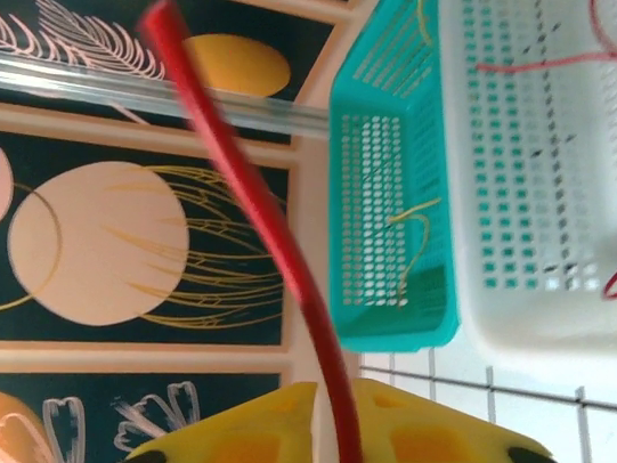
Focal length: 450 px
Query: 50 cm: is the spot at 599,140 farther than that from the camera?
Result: No.
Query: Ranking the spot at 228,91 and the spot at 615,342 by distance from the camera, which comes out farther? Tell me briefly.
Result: The spot at 228,91 is further away.
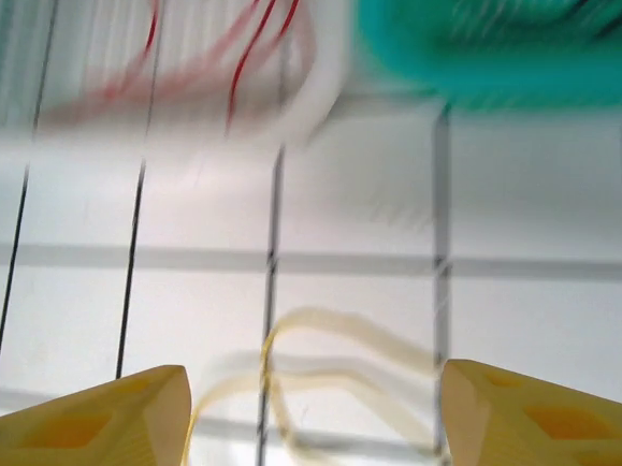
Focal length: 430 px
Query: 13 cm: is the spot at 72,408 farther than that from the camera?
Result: No.
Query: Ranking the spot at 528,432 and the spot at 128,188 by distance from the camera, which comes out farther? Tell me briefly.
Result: The spot at 128,188 is further away.
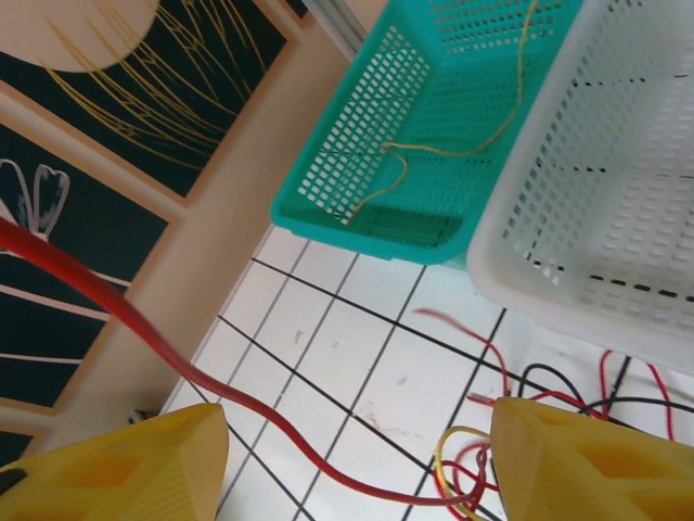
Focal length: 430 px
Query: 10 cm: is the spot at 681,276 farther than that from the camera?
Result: Yes.
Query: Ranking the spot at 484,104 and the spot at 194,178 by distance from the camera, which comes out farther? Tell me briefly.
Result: The spot at 194,178 is further away.
